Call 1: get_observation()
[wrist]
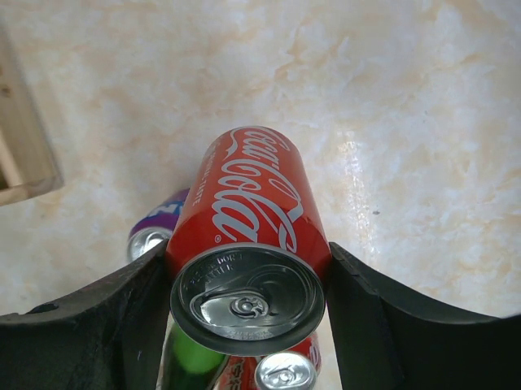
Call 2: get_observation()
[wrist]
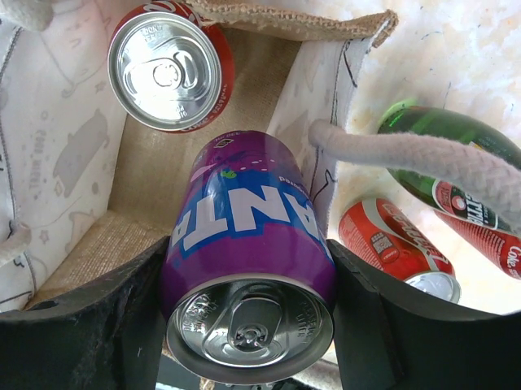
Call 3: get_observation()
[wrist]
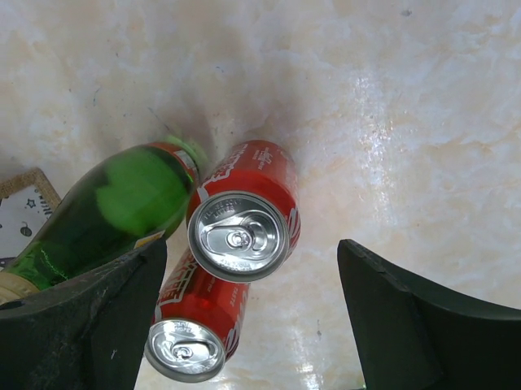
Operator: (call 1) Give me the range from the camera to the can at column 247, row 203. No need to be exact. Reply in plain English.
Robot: I'd estimate 11 cm.
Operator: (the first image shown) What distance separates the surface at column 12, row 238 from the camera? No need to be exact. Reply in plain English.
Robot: The surface at column 12, row 238 sits about 39 cm away.
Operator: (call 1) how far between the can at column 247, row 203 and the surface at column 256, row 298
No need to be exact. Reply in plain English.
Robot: ~3 cm
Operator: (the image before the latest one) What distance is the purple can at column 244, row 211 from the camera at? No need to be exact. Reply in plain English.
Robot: It's roughly 10 cm from the lens.
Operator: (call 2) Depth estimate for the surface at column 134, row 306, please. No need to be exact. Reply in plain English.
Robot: I'd say 9 cm.
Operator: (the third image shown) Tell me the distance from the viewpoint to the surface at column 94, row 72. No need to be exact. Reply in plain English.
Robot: I'd estimate 26 cm.
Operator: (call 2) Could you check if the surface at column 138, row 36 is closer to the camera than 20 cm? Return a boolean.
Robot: true
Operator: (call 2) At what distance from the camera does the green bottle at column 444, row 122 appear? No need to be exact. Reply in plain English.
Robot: Looks like 22 cm.
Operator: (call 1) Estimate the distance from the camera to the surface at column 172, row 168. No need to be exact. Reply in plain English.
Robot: Looks like 35 cm.
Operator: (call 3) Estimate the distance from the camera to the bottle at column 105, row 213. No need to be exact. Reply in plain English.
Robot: 17 cm.
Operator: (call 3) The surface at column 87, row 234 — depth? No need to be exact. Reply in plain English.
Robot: 15 cm, roughly.
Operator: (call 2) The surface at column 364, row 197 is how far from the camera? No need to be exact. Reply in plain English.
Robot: 32 cm from the camera.
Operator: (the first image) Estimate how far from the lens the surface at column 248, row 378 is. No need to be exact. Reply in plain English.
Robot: The surface at column 248, row 378 sits about 35 cm away.
